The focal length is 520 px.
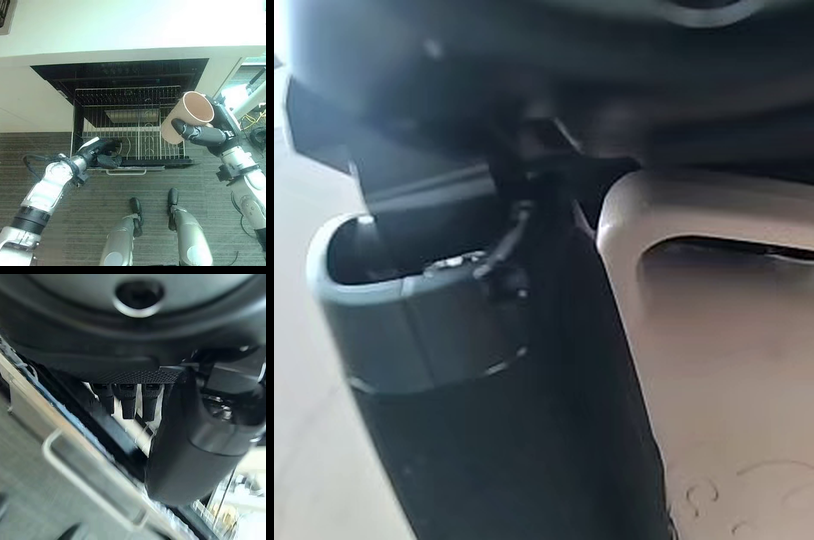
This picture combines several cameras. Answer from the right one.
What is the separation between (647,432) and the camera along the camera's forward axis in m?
0.068

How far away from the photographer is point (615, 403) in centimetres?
6.0

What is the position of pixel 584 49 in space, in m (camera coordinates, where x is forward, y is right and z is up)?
(0.047, 0.004, 0.019)

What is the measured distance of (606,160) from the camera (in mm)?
68

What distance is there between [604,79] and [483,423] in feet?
0.116

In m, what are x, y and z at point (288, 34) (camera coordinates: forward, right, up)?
(0.054, -0.022, 0.020)

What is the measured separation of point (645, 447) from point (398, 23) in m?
0.052

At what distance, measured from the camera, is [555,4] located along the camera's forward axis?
0.046 meters

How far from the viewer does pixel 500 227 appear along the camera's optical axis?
5.6cm

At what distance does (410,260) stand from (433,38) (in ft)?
0.070

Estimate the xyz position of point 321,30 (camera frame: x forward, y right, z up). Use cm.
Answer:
(5.2, -1.8, 2.0)

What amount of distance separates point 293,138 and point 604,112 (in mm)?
33

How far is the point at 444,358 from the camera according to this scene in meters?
0.052

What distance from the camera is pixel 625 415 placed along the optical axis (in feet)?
0.201

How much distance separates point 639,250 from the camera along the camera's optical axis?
0.260ft

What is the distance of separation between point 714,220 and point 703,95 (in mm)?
29

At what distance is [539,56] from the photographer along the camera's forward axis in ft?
0.158

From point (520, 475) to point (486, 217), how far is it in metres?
0.027
